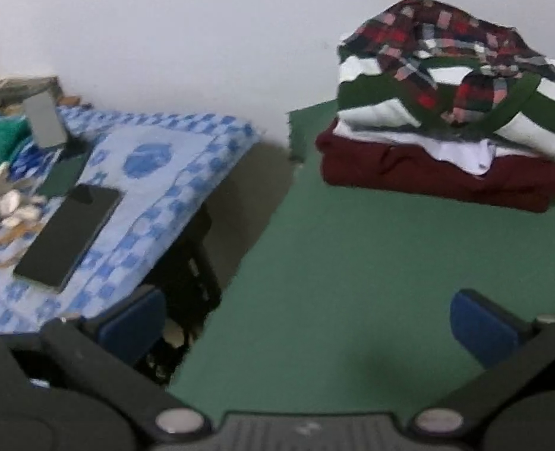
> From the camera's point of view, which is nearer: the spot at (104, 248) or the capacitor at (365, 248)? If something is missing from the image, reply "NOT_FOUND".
NOT_FOUND
> I want to know how far the flat black phone is from the camera. If something is missing from the image, reply "NOT_FOUND".
The depth is 19.1 in.
> Give the pixel coordinates of the blue-and-white checked cloth. If something is missing from the image, reply "NOT_FOUND".
(156, 170)
